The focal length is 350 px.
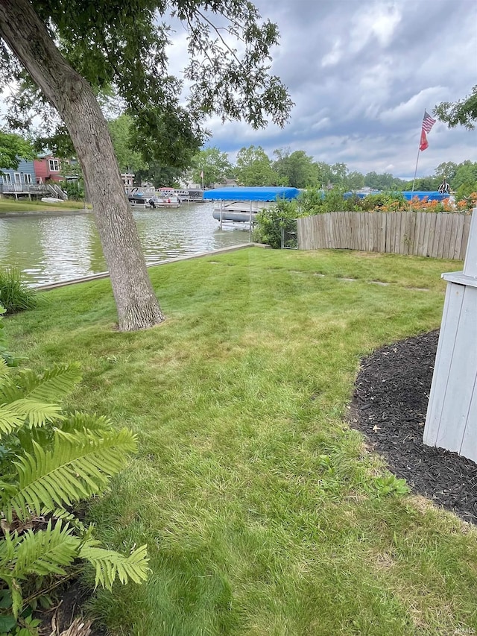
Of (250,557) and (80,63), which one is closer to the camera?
(250,557)

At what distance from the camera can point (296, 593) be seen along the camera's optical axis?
1288 millimetres

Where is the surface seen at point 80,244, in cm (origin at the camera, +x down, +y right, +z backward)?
(-313, -679, -1516)

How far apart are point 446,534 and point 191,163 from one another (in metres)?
7.32

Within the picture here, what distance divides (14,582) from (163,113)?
270 inches

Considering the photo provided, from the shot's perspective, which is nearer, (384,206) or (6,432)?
(6,432)

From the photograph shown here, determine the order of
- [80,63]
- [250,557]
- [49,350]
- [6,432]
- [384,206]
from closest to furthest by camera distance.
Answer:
1. [6,432]
2. [250,557]
3. [49,350]
4. [80,63]
5. [384,206]

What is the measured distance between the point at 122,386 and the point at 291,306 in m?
2.83

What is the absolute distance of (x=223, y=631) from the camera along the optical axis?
1185 mm

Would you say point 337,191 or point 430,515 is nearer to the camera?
point 430,515

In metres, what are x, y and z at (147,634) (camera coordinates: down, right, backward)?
(1.06, -0.30, -1.18)

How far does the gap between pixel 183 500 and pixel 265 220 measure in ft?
37.4

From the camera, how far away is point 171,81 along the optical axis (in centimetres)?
614

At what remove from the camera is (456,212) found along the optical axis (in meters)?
8.91

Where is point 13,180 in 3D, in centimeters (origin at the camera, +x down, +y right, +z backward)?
(-1534, -2514, -3959)

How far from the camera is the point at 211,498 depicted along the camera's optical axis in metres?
1.75

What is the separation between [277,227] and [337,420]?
10372 mm

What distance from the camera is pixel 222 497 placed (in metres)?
1.75

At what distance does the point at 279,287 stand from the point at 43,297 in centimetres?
414

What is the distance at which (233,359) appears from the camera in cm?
337

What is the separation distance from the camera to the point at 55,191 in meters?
39.5

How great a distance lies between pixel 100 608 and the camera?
1.26 m

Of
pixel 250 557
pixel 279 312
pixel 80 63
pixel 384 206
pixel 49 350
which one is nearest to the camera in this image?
pixel 250 557
